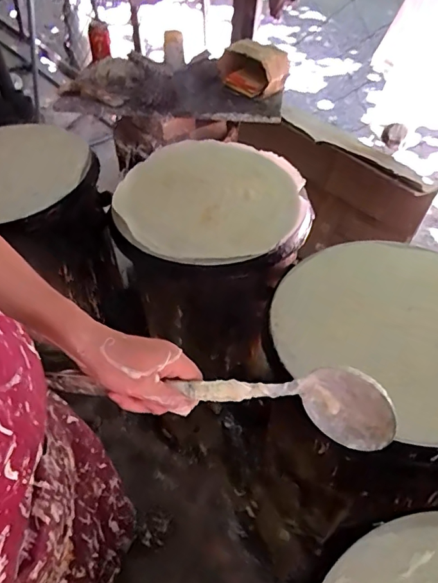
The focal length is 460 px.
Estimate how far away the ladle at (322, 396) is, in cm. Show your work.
Opposite edges: (48, 373), (392, 442)
True size ≈ 34.2 cm
Apparent size = √((392 - 48)² + (442 - 373)²) = 351 px
Distance = focal length × true size / apparent size = 460 × 34.2 / 351 = 44.8 cm
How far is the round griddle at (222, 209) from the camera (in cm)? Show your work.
Opposite edges: (111, 203), (309, 203)
True size ≈ 40.9 cm
Apparent size = 309 - 111 = 198 px
Distance = focal length × true size / apparent size = 460 × 40.9 / 198 = 95.0 cm
